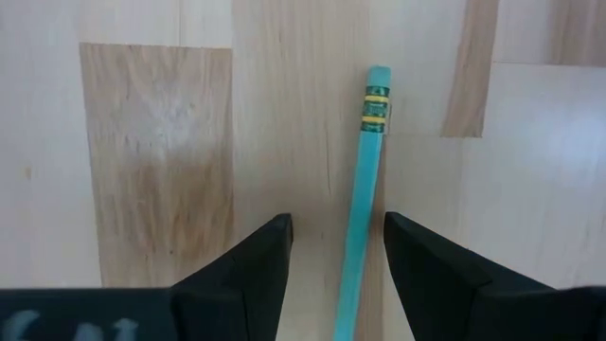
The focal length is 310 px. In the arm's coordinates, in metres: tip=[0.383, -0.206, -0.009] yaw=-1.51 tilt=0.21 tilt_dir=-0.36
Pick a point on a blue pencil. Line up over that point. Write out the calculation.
Blue pencil: pixel (380, 75)
Where the gripper would land: (334, 227)
Offset right in the image ≈ 0.010 m
Offset up in the image ≈ 0.050 m
Image right, in the arm's axes = (cos(yaw), sin(yaw)) = (cos(-1.51), sin(-1.51)) = (0.061, -0.998)
Image up, in the arm's axes = (-sin(yaw), cos(yaw)) = (0.998, 0.061)
Move = offset right × image right + offset up × image up = 0.010 × (0.061, -0.998) + 0.050 × (0.998, 0.061) = (0.051, -0.007) m
New position = tip + move = (0.383, -0.206) + (0.051, -0.007) = (0.434, -0.213) m
Distance to move = √(0.051² + (-0.007)²) = 0.051 m
Already lined up (within 0.02 m)? 0.051 ≥ 0.02, so no
